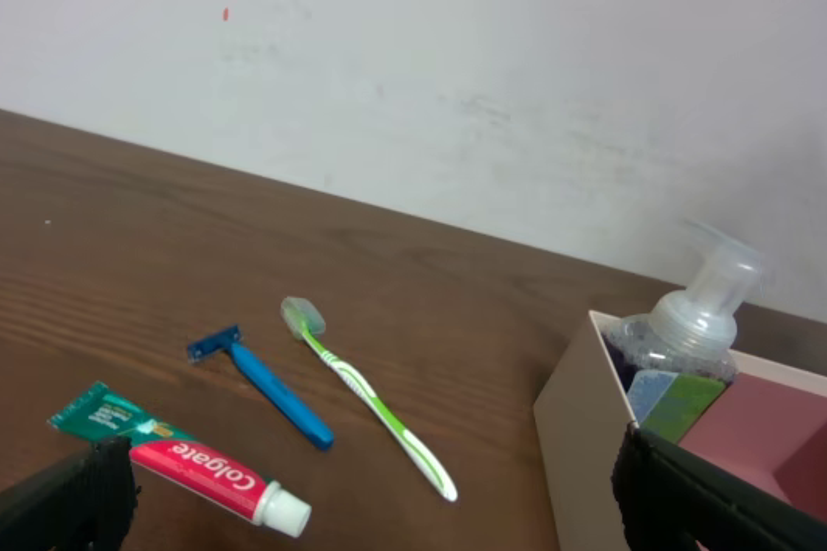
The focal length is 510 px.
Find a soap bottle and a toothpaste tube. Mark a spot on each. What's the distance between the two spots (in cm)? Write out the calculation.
Soap bottle: pixel (677, 340), depth ≈ 28.6 cm
Toothpaste tube: pixel (101, 416), depth ≈ 27.3 cm
Difference across the image ≈ 32.5 cm
Depth difference = 28.6 - 27.3 = 1.3 cm
Distance = √(difference across the image² + depth difference²) = √(32.5² + 1.3²) = 32.5 cm
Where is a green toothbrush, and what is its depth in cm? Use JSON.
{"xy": [301, 315], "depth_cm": 38.5}
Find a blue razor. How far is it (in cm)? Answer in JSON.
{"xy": [225, 340], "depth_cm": 34.6}
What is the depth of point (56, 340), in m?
0.326
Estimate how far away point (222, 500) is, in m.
0.249
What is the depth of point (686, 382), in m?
0.288
